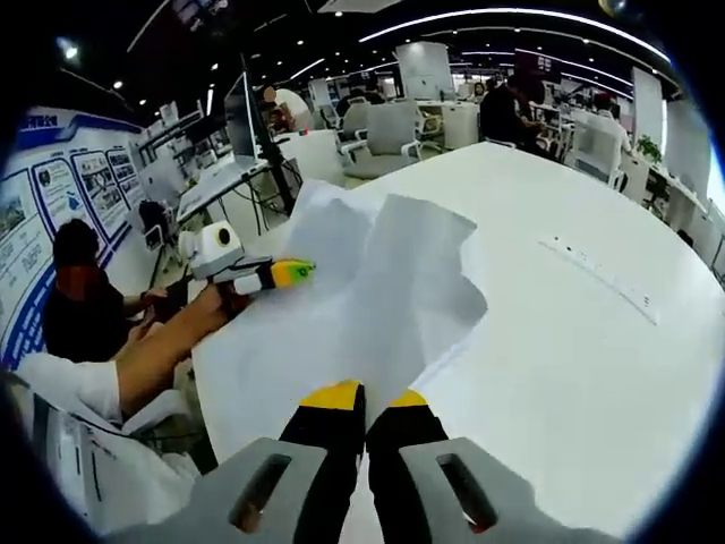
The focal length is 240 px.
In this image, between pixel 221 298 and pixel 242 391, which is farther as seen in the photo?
pixel 221 298

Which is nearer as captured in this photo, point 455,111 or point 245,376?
point 245,376

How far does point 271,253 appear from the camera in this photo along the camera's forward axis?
0.449 m

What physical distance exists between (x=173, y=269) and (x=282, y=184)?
237.1cm

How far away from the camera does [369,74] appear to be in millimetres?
3514

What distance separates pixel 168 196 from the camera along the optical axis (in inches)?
108.92

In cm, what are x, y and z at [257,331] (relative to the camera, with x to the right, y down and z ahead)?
(-14.8, 7.9, 30.7)

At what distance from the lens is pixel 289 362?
26.3 centimetres

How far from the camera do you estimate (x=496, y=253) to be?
0.332 meters

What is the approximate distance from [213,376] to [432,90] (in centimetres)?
587.9

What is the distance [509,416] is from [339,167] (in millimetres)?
2094

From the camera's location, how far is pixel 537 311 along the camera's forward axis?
242 millimetres

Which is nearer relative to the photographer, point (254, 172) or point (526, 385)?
point (526, 385)

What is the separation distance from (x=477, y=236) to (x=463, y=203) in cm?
12.3

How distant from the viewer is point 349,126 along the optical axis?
98.88 inches

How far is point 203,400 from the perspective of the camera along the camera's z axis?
233mm

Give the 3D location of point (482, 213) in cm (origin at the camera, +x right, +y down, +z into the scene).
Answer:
(23.5, -12.2, 41.9)
